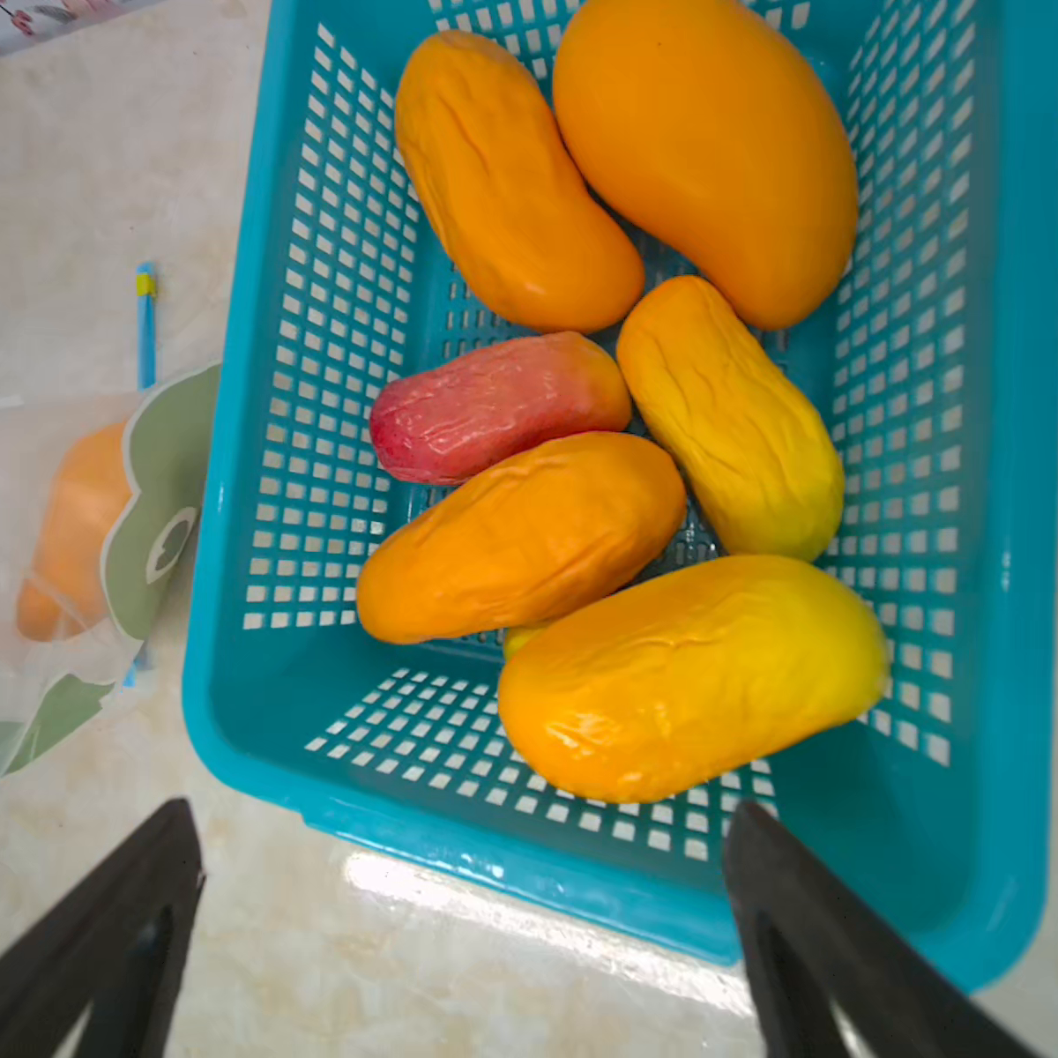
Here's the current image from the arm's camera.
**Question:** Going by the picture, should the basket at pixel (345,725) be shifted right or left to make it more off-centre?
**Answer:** Left

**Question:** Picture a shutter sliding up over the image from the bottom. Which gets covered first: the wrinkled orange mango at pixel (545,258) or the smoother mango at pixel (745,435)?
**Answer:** The smoother mango

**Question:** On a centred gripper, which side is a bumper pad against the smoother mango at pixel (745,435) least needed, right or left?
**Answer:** Left

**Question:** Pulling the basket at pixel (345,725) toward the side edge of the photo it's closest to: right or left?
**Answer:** Left

